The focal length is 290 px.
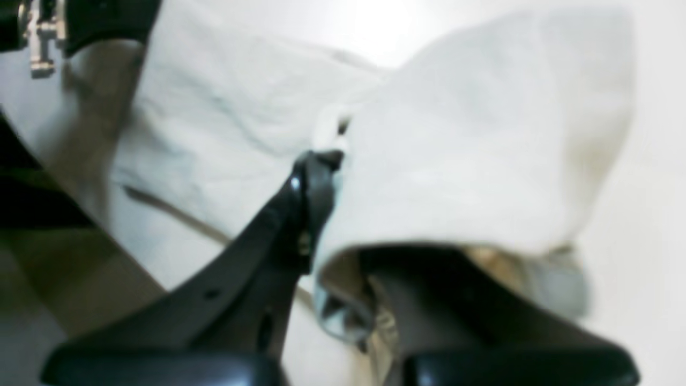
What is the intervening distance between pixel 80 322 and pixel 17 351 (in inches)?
12.49

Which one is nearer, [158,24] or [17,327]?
[158,24]

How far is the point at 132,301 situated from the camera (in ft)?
3.690

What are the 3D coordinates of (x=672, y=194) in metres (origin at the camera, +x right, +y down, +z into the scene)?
(0.206, 0.001, 0.181)

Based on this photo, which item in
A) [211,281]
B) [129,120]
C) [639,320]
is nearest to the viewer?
[211,281]

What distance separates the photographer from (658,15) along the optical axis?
18.8cm

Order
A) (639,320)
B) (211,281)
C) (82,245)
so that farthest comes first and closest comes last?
(82,245)
(639,320)
(211,281)

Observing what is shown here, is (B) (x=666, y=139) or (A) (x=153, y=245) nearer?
(B) (x=666, y=139)

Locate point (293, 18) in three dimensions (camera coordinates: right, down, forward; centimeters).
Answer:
(-3.8, -13.4, 22.5)

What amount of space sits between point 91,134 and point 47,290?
57.03 inches

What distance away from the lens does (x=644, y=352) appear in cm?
17.8

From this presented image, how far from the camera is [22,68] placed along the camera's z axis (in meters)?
0.275

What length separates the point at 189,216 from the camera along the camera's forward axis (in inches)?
9.39

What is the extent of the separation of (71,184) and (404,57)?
1.008ft

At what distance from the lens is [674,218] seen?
17.9 cm

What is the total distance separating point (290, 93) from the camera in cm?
20.9

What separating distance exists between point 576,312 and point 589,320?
0.011 m

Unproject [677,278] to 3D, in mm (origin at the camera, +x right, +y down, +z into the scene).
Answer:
(206, 53, 177)

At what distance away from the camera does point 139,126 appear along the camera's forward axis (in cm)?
24.1

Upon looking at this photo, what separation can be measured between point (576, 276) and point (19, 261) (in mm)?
1863

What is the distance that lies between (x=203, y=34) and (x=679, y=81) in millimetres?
332

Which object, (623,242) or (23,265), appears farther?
(23,265)

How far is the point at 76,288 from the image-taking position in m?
1.179
